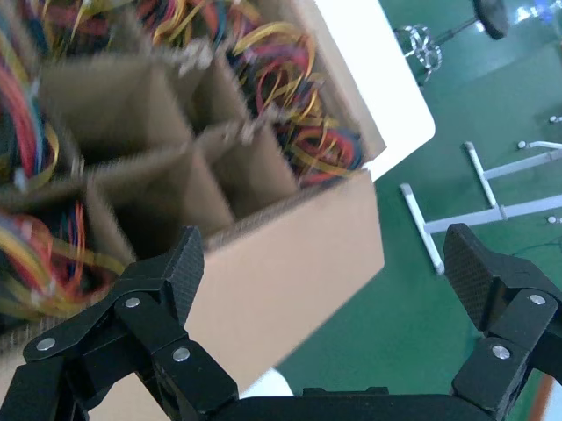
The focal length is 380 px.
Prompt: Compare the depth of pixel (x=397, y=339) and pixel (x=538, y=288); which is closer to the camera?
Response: pixel (x=538, y=288)

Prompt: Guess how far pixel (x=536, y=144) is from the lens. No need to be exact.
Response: 351 cm

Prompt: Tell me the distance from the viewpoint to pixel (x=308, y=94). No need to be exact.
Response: 36 cm

